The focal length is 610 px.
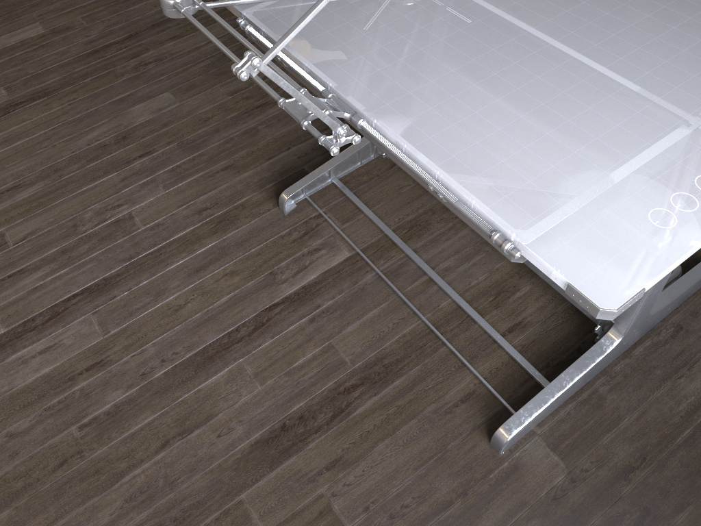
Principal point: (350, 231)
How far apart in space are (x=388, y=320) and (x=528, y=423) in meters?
0.49

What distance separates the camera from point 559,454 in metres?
1.50

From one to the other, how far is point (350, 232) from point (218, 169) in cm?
60

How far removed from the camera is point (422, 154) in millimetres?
1089

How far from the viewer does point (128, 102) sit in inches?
101

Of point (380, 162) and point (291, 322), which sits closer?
point (291, 322)

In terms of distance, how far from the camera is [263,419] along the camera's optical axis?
162 cm

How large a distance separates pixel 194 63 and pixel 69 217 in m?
0.94

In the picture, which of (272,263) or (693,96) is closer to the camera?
(693,96)

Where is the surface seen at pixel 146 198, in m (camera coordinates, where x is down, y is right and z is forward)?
(-0.12, -0.74, 2.19)

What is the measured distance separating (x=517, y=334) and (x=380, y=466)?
537 mm

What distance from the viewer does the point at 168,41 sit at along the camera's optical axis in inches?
112

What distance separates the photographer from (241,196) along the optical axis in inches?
85.0

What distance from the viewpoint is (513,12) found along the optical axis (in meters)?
1.37

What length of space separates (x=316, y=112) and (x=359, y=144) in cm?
114

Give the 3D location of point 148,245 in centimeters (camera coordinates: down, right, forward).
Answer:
(5, -68, 205)

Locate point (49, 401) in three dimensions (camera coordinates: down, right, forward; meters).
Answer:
(0.48, -0.85, 1.71)

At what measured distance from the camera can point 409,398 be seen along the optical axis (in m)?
1.62

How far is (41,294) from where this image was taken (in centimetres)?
195

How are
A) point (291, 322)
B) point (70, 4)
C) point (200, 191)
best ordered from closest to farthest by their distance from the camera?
point (291, 322), point (200, 191), point (70, 4)

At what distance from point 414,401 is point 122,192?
4.30ft

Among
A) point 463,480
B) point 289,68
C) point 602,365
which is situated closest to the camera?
point 289,68

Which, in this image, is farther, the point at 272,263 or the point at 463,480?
the point at 272,263
